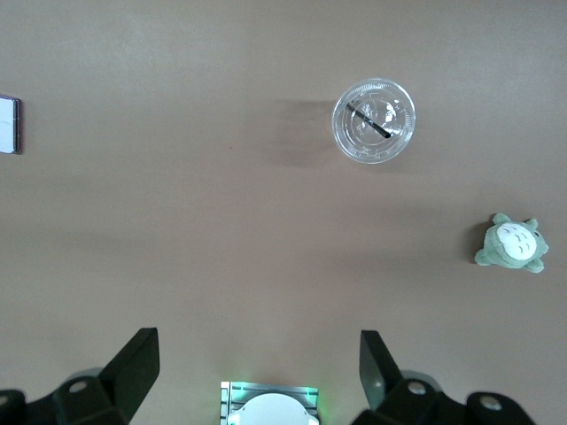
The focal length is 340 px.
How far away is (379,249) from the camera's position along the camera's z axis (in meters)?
0.602

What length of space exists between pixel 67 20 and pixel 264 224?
1.393ft

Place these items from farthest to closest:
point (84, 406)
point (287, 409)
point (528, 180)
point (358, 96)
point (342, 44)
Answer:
point (287, 409) → point (528, 180) → point (342, 44) → point (358, 96) → point (84, 406)

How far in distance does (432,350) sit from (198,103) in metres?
0.621

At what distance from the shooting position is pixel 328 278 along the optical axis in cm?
61.8

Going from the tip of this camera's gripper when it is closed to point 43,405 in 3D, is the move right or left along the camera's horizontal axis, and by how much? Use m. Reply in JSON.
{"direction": "left", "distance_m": 0.063}

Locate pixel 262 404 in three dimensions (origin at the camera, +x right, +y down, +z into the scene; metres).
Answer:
(-0.045, 0.368, 0.659)

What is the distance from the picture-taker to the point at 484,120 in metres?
0.539

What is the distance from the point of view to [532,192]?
0.571 meters

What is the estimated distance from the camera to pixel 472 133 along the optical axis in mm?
544

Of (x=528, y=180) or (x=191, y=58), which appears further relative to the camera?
(x=528, y=180)

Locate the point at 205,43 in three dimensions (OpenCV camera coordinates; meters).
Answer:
(-0.120, -0.254, 0.508)

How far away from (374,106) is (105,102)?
409mm

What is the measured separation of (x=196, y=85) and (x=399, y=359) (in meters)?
0.618

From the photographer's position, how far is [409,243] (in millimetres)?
599

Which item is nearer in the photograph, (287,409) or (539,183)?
(539,183)

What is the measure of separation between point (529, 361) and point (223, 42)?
805 mm

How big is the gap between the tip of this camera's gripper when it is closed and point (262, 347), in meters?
0.536

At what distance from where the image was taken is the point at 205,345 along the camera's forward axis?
25.97 inches

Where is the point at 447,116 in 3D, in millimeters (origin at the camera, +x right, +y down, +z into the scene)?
(256, -154, 537)

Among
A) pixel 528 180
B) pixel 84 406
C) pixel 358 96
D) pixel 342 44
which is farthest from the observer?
pixel 528 180

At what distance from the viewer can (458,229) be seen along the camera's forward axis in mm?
590

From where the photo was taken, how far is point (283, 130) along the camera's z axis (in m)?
0.545

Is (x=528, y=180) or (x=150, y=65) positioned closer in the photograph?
(x=150, y=65)

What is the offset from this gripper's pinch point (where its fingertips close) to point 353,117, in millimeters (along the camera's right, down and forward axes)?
(91, -174, 242)

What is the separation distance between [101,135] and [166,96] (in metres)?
0.125

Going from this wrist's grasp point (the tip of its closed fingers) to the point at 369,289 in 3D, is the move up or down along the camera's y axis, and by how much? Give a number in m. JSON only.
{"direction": "down", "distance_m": 0.077}
